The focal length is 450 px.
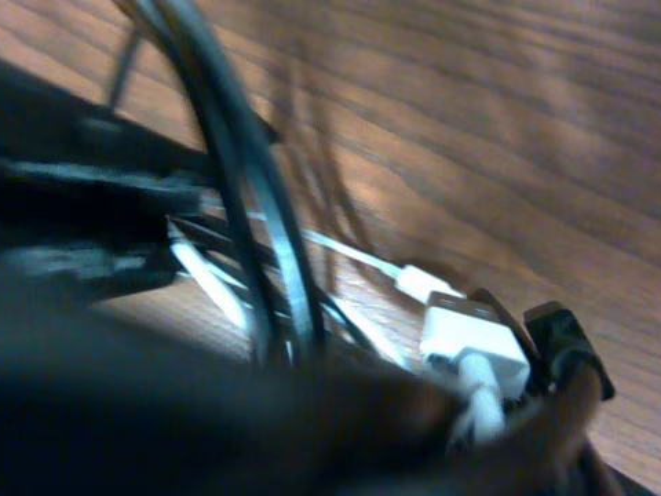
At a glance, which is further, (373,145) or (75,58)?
(75,58)

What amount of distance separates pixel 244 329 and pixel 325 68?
115 mm

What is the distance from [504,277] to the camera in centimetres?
16.4

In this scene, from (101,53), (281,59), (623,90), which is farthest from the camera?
(101,53)

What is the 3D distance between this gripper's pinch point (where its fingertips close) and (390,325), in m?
0.082

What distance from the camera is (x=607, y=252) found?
0.156 m

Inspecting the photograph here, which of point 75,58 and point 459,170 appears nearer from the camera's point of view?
point 459,170

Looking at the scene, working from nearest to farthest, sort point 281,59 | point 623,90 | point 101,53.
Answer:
point 623,90, point 281,59, point 101,53

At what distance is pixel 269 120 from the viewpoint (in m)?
0.189

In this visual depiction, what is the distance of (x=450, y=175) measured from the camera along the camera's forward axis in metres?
0.170

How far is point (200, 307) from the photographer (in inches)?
7.67

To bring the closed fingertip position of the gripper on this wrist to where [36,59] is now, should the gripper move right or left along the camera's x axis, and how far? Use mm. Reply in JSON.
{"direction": "left", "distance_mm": 147}

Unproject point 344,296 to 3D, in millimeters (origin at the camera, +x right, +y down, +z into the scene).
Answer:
(5, 19, 176)

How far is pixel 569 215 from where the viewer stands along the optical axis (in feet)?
0.524

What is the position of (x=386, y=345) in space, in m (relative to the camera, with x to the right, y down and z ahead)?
(0.021, 0.037, 0.172)

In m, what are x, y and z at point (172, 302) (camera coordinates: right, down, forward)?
(-0.071, 0.024, 0.198)

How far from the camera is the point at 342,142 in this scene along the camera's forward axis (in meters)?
0.180

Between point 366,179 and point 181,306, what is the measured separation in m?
0.099

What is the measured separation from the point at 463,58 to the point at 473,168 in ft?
0.140

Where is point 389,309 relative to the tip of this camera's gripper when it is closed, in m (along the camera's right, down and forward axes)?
(0.027, -0.011, 0.078)

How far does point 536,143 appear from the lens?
0.164 metres

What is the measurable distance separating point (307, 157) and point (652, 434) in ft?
0.507

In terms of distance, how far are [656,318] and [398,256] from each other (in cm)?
8.7

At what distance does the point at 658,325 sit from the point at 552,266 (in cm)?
3.7

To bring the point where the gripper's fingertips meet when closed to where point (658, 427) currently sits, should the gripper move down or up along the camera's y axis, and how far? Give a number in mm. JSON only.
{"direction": "down", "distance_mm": 24}

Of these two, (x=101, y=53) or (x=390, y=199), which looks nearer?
(x=390, y=199)

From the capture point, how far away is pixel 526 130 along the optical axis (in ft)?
0.540
